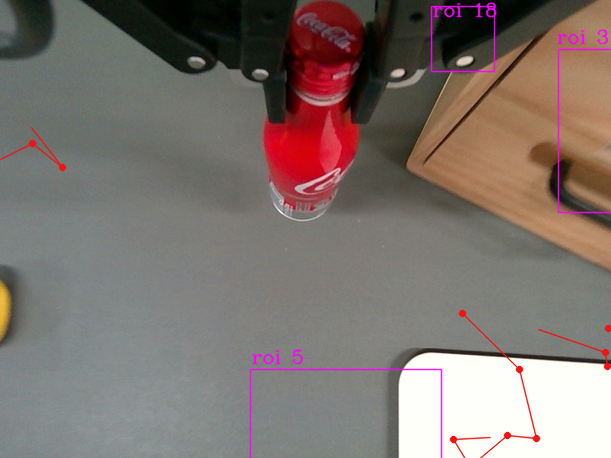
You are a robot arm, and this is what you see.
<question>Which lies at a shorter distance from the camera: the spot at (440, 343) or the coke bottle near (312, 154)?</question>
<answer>The coke bottle near (312, 154).</answer>
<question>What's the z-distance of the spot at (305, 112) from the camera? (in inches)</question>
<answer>5.8 inches.</answer>
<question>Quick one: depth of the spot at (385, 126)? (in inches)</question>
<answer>17.4 inches.</answer>
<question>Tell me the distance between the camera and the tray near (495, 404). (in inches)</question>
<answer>14.3 inches.</answer>
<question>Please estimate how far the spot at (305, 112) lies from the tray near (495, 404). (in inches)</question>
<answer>14.4 inches.</answer>
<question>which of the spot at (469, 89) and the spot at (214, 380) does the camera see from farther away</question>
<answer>The spot at (214, 380).</answer>
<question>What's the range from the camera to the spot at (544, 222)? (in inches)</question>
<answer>14.9 inches.</answer>
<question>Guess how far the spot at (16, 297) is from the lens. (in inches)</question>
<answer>15.1 inches.</answer>
